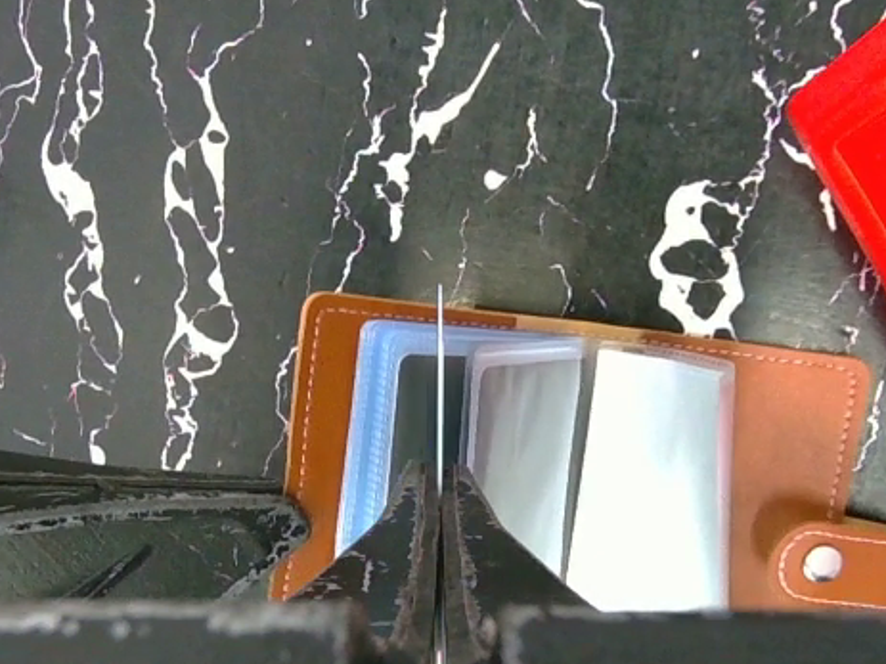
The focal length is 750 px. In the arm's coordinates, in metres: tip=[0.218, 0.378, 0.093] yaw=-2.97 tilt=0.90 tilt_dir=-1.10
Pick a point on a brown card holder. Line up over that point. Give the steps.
Brown card holder: pixel (798, 400)
Where the gripper would land: (537, 450)
Error right in the image ≈ 0.071 m
Error up in the image ≈ 0.016 m
Image right, in the arm's axes = (cos(yaw), sin(yaw)) = (cos(-2.97), sin(-2.97)) = (-0.985, -0.171)
Image up, in the arm's axes = (-sin(yaw), cos(yaw)) = (0.171, -0.985)
Move = error right · image right + error up · image up = 0.071 · (-0.985, -0.171) + 0.016 · (0.171, -0.985) = (-0.067, -0.028) m
New position = tip + move = (0.218, 0.378) + (-0.067, -0.028) = (0.151, 0.350) m
Distance to move = √((-0.067)² + (-0.028)²) = 0.073 m
Lined up before the move (within 0.02 m)? 0.073 ≥ 0.02, so no
